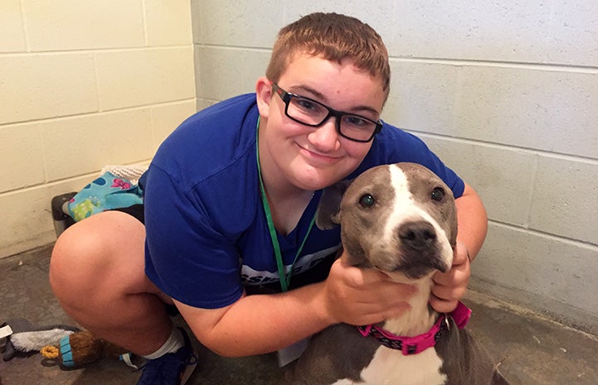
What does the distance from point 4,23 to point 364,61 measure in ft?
5.39

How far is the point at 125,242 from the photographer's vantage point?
1438mm

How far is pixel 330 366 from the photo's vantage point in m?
1.19

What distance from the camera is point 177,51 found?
9.02ft

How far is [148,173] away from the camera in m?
1.35

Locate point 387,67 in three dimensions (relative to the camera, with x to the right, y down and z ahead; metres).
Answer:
(0.20, -0.28, 1.22)

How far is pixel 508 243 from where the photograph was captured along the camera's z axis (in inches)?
80.0

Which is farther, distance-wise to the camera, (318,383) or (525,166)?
(525,166)

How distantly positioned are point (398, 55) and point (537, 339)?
1120 millimetres

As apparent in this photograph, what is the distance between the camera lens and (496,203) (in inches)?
79.1

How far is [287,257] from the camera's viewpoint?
1.36 m

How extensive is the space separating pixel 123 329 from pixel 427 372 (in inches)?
31.7

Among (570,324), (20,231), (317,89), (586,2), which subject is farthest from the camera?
(20,231)

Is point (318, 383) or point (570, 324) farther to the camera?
point (570, 324)

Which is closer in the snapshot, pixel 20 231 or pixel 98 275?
pixel 98 275

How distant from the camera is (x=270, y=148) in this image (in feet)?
3.96

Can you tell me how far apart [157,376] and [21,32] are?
4.88 ft

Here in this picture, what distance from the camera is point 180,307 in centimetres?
130

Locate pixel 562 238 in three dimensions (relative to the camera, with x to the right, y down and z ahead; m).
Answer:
(0.91, 0.16, 1.91)

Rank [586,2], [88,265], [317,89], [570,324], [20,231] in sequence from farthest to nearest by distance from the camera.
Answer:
1. [20,231]
2. [570,324]
3. [586,2]
4. [88,265]
5. [317,89]

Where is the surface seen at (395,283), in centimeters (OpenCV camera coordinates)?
(19, 18, 111)

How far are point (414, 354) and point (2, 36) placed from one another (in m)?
1.93

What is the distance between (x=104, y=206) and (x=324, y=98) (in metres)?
1.37
